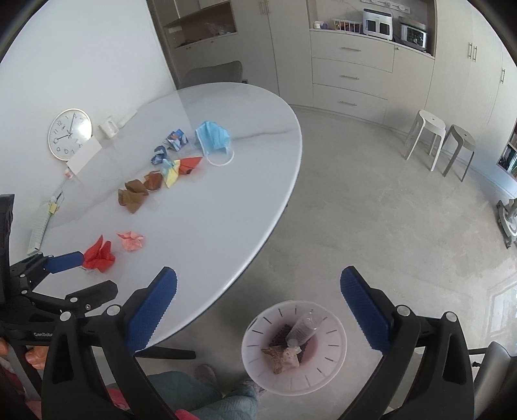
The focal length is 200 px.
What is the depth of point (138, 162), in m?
0.533
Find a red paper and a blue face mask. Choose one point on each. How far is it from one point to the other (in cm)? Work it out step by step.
Red paper: pixel (99, 257), depth ≈ 31.0 cm
Blue face mask: pixel (212, 137), depth ≈ 45.0 cm
Offset in the image plane ≈ 35.1 cm
Depth offset = 45.0 - 31.0 = 14.0 cm
Distance = √(offset in the image plane² + depth offset²) = √(35.1² + 14.0²) = 37.8 cm
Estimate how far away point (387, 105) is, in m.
1.448
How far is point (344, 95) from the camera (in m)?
1.647
